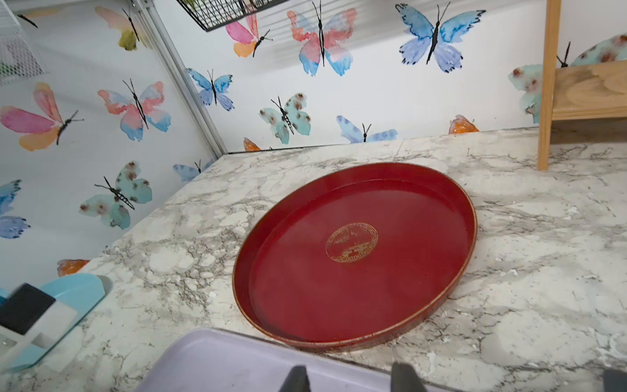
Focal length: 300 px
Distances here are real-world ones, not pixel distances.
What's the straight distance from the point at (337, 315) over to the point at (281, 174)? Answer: Around 386 mm, point to point.
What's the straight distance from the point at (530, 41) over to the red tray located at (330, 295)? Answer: Around 460 mm, point to point.
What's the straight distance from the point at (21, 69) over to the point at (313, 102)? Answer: Around 460 mm, point to point.
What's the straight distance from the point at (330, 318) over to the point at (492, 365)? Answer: Around 150 mm, point to point.
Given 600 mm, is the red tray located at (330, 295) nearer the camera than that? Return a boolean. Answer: true
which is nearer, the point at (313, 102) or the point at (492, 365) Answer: The point at (492, 365) is nearer the lens.
